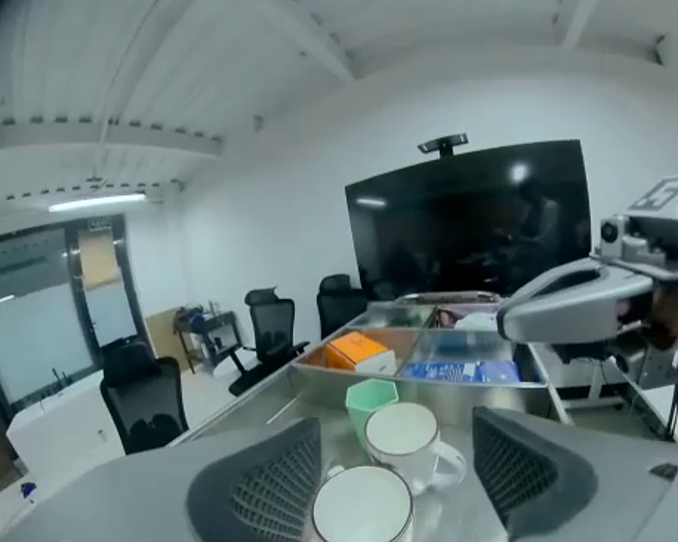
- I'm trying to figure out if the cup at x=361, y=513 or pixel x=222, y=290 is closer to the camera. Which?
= cup at x=361, y=513
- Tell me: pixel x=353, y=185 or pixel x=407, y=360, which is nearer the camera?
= pixel x=407, y=360
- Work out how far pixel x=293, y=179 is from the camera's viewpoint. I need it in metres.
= 2.0
